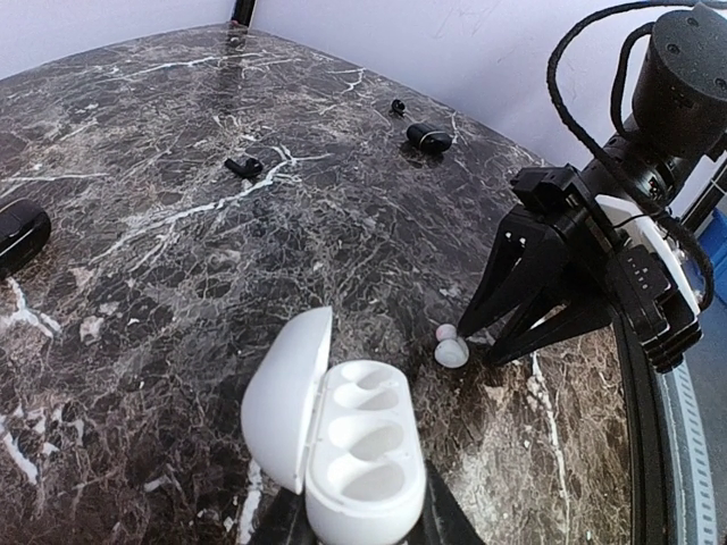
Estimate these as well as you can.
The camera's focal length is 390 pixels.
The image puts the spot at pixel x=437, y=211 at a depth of 335 millimeters.
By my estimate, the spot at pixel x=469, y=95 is 642 millimeters from the camera.
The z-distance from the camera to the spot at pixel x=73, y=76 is 321 millimeters.
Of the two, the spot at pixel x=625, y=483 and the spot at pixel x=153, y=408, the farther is the spot at pixel x=625, y=483.
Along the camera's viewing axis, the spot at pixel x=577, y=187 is 169 millimeters out.
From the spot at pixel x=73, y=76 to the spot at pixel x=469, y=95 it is 626 millimeters.
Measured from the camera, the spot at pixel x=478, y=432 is 191 millimeters away.
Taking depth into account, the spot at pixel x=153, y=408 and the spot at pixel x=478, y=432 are 162 millimeters apart.
